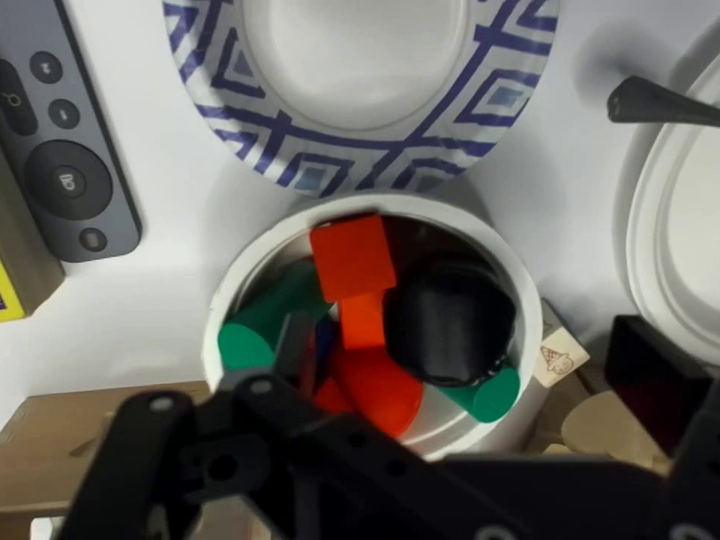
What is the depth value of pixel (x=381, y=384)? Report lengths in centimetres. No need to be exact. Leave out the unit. 27
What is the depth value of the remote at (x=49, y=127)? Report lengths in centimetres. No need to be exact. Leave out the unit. 24
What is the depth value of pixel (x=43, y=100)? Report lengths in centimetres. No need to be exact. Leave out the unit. 24
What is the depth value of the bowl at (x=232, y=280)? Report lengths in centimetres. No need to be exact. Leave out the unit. 23
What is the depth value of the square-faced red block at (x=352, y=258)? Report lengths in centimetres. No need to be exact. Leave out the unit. 22
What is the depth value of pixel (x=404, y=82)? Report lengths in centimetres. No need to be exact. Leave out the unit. 25
